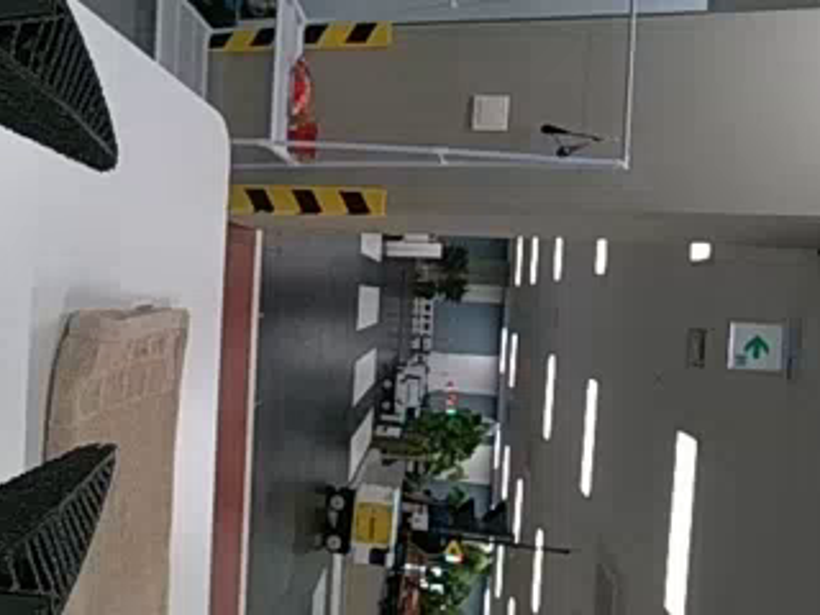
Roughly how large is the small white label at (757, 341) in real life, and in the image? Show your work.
True size ≈ 22.1 cm
Edges: (757, 324), (757, 370)
Apparent size = 370 - 324 = 46 px
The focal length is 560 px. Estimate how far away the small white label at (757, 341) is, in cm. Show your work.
Distance = focal length * true size / apparent size = 560 * 22.1 / 46 = 269.0 cm
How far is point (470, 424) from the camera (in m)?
9.488
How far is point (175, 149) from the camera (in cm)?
48.8
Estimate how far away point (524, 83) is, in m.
1.953
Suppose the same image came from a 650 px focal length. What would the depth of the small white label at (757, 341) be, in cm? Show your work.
Distance = focal length * true size / apparent size = 650 * 22.1 / 46 = 312.3 cm
